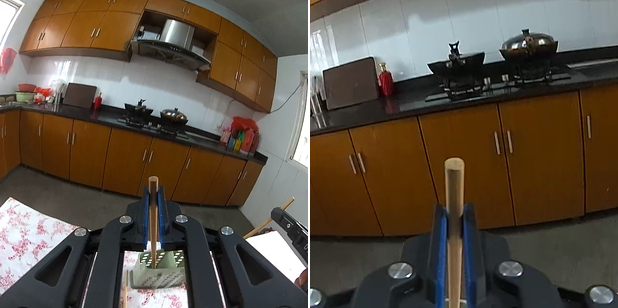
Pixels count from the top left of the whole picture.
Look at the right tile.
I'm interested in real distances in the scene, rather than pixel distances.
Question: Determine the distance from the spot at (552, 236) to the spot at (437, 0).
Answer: 5.1 ft

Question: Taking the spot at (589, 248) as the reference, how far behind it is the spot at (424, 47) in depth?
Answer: 1.6 ft

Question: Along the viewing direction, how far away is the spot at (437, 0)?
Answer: 5.5 ft

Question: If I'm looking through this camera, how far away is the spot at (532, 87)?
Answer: 4.2 ft

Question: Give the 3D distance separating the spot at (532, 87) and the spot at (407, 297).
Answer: 4.3 ft

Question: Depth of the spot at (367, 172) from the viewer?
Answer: 4.9 ft

